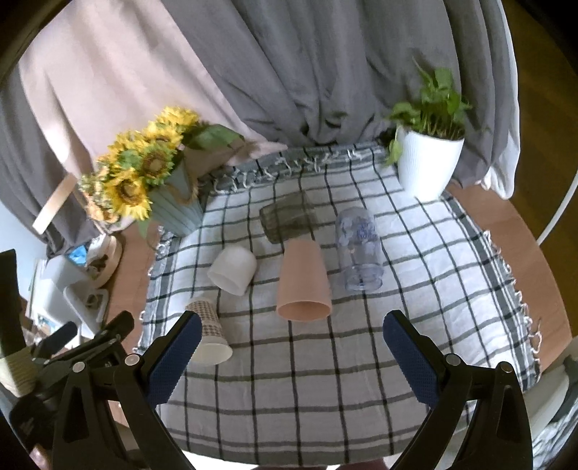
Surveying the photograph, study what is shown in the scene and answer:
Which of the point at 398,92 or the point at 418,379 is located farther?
the point at 398,92

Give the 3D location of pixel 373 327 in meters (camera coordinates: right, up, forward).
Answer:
(0.116, -0.112, 0.288)

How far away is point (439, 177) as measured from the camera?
0.347m

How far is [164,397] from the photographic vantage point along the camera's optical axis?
0.203 ft

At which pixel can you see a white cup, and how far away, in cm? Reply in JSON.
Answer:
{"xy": [234, 269], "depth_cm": 32.6}

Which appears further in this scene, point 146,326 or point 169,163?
point 146,326

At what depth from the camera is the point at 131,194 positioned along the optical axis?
0.957ft

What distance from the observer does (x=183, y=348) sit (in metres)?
0.084

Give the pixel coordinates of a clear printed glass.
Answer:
(358,250)

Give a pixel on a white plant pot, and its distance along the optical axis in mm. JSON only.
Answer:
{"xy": [430, 163], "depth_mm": 324}

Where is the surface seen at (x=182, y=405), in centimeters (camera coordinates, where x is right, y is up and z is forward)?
(-17.5, -25.0, 25.9)

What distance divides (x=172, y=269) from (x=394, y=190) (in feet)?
1.667

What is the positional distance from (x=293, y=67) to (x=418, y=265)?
17.32 inches

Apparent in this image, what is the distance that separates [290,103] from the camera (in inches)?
15.80

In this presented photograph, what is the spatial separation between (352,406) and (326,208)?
0.356 metres

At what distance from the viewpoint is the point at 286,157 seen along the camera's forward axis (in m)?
0.517

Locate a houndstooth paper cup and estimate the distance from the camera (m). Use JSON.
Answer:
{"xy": [210, 334], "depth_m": 0.272}

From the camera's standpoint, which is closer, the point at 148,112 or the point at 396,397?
the point at 396,397

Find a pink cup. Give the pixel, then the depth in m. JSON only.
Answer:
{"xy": [304, 280], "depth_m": 0.282}

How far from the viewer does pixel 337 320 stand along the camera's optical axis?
1.003ft

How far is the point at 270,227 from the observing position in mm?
386

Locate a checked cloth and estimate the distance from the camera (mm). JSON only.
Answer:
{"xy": [325, 398], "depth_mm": 243}

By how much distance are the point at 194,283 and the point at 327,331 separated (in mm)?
261
